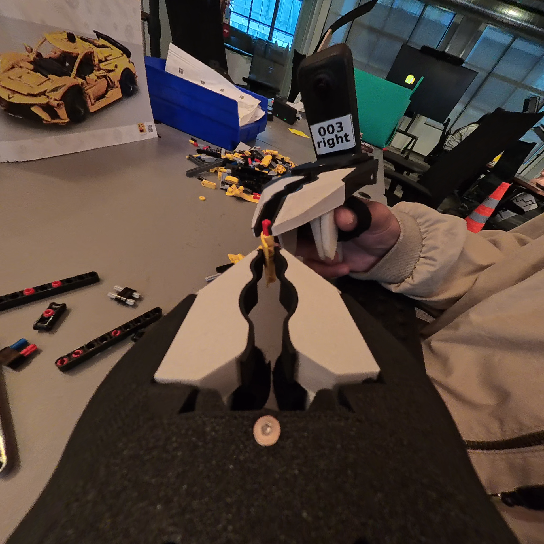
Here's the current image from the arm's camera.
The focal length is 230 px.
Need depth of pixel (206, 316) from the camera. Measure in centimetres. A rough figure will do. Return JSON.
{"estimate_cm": 8}
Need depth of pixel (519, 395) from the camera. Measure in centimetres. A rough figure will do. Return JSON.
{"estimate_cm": 18}
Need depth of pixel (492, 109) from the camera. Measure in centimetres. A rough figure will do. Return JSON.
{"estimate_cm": 477}
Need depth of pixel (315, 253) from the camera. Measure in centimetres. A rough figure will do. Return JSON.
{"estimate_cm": 22}
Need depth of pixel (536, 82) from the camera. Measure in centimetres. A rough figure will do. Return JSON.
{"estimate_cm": 434}
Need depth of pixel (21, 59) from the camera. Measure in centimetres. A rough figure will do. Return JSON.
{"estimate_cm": 26}
